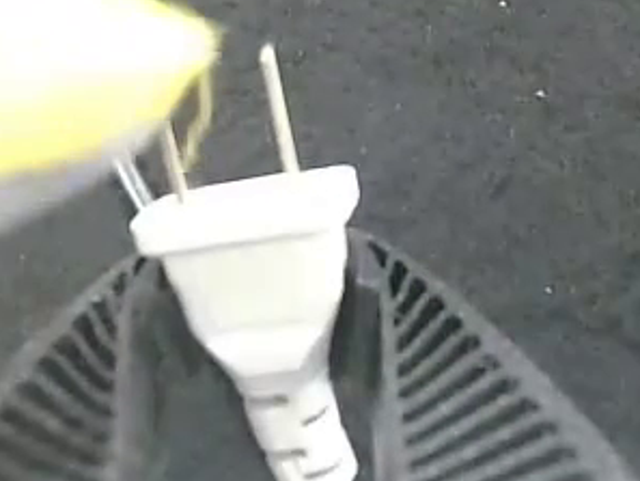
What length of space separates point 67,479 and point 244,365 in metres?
0.032

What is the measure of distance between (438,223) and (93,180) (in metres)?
0.071

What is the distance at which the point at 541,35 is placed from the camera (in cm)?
22.5

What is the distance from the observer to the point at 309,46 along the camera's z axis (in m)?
0.213

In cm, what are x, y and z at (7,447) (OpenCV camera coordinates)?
(-2.9, 1.9, 9.4)

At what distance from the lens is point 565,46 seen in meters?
0.226

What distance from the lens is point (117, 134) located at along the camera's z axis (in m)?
0.073

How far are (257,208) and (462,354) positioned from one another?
0.028 metres

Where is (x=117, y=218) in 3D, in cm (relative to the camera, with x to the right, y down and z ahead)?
(-4.0, -0.4, 19.3)

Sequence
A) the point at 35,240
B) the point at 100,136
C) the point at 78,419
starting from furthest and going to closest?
the point at 35,240, the point at 78,419, the point at 100,136

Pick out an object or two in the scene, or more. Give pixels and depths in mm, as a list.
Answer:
- white two-prong plug (257, 294): 117 mm

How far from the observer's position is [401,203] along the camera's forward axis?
20.4cm

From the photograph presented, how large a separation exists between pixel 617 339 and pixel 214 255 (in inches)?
4.57

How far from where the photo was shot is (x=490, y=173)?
0.211 metres

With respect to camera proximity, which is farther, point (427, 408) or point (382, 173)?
point (382, 173)

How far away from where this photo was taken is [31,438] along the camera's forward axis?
9.5 centimetres

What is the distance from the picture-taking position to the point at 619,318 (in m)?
0.205

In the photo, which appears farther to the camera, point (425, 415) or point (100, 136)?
point (425, 415)
